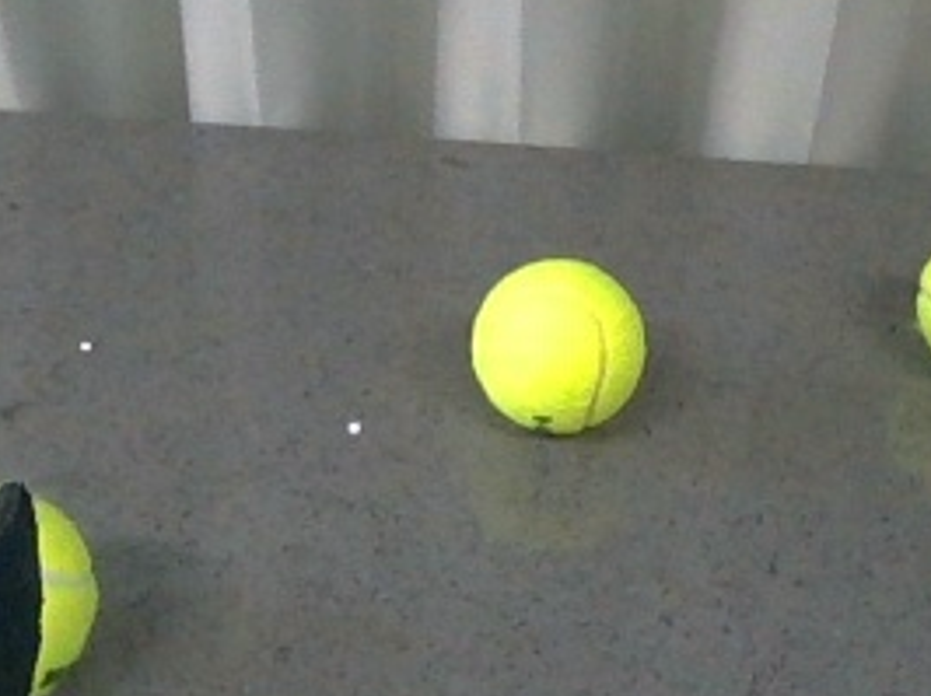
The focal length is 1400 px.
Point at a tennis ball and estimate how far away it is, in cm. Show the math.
Position in the image: (561, 323)
Edge pixels: (474, 346), (645, 346)
Size in pixels = 645 - 474 = 171 px
Physical size ~ 6.6 cm
Depth = focal length * physical size / size in pixels = 1400 * 6.6 / 171 = 54.0 cm
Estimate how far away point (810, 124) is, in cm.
74.4
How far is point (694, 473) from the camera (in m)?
0.538
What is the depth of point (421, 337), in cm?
60.5
